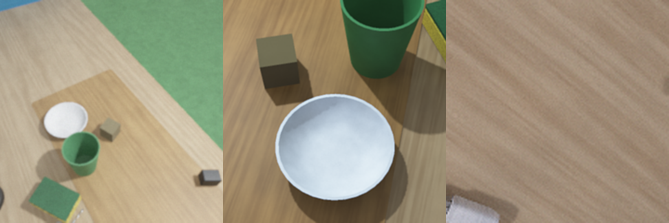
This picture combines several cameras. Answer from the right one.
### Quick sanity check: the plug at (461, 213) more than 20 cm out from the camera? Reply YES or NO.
YES.

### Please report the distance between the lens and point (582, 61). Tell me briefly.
Around 27.7 cm.

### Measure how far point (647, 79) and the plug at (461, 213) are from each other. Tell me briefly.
Roughly 13.6 cm in a straight line.

